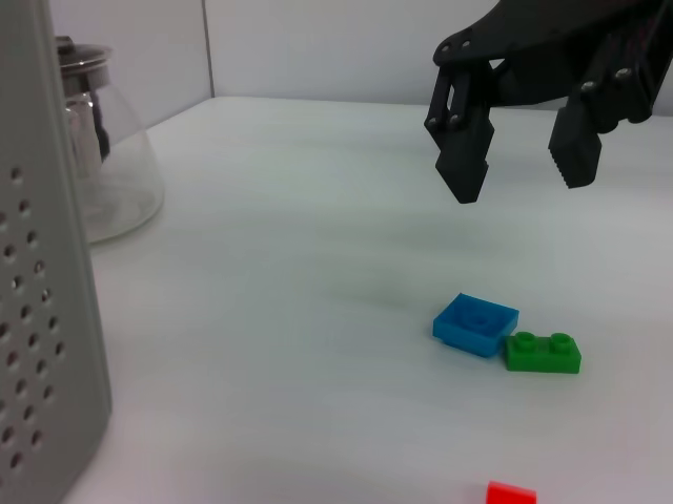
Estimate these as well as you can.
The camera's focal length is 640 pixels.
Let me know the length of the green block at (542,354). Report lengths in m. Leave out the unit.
0.033
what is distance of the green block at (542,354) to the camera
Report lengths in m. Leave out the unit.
0.290
